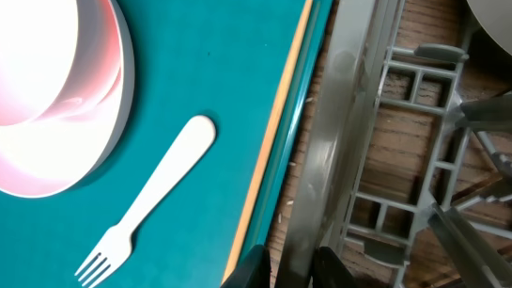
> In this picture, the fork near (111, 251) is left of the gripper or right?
left
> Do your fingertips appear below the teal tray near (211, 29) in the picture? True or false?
true
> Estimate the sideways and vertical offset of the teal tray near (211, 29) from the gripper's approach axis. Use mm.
52 mm left, 60 mm up
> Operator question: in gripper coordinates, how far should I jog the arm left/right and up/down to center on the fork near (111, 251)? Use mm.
134 mm left, 92 mm down
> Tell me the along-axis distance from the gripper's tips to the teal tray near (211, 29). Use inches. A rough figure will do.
about 6 in
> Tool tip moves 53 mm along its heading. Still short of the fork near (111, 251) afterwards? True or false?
true
